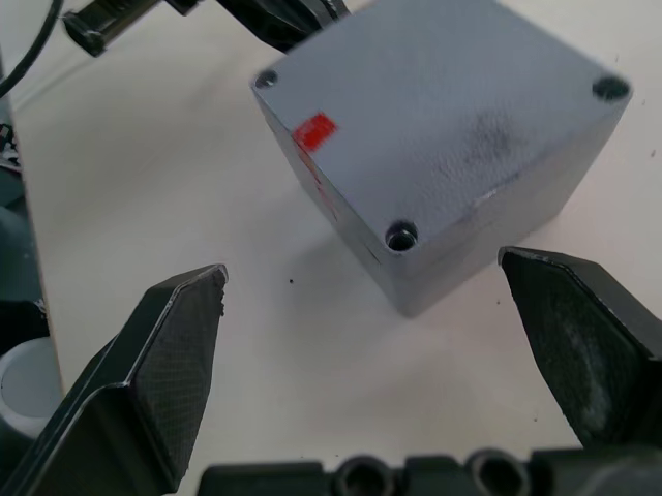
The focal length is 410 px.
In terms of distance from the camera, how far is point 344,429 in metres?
0.122

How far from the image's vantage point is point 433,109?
0.100m

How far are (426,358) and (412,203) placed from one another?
0.056 m

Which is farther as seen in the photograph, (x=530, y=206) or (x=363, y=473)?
(x=530, y=206)

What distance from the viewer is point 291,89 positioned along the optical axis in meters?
0.113

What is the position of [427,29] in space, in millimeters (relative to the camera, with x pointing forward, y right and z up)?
(111, 26, 60)

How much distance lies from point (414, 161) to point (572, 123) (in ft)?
0.120

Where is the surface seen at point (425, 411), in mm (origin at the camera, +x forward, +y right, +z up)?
(118, 27, -49)

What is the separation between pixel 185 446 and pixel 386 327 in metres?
0.076

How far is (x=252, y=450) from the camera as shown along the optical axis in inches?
4.86

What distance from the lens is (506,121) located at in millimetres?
95

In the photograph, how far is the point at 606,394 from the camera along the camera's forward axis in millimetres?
66

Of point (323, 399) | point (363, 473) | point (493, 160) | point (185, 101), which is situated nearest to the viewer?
point (363, 473)

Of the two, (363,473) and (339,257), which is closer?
(363,473)

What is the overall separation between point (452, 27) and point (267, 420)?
0.128 m

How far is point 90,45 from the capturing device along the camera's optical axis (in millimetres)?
142

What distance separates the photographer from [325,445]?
0.121 meters

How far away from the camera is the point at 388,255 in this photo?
9.2cm

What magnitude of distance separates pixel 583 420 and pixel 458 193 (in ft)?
0.164

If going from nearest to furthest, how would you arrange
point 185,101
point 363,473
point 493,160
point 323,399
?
1. point 363,473
2. point 493,160
3. point 323,399
4. point 185,101

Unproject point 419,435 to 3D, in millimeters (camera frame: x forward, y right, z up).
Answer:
(116, 25, -55)

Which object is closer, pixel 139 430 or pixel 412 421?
pixel 139 430

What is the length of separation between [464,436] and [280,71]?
0.116 metres
